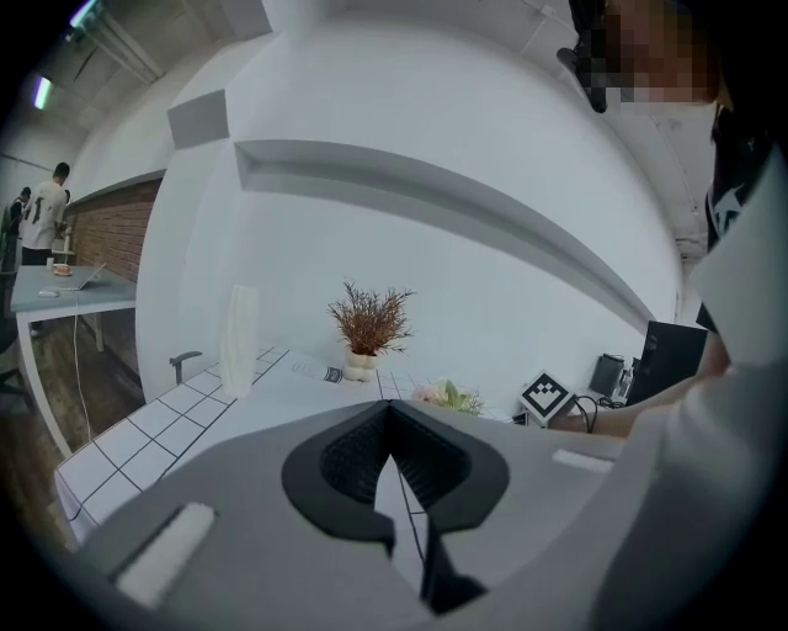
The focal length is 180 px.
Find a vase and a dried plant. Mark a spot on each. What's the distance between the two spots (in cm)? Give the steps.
Vase: at (360, 366), depth ≈ 49.8 cm
Dried plant: at (371, 321), depth ≈ 48.3 cm
Gap across the image ≈ 13.1 cm
Depth gap = 49.8 − 48.3 = 1.5 cm
Distance = √(gap across the image² + depth gap²) = √(13.1² + 1.5²) = 13.2 cm
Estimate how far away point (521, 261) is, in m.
0.753
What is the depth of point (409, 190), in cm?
67.4
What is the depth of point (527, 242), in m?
0.746
